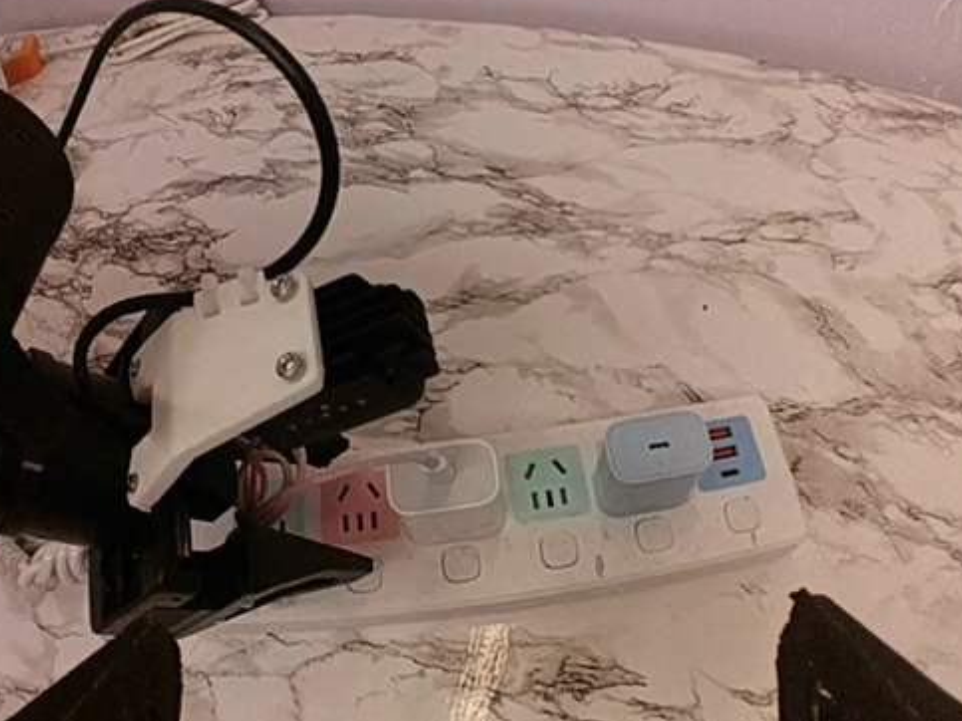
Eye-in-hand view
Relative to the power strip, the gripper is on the left.
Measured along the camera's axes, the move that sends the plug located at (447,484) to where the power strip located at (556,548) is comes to 5 cm right, 3 cm down and 2 cm forward.
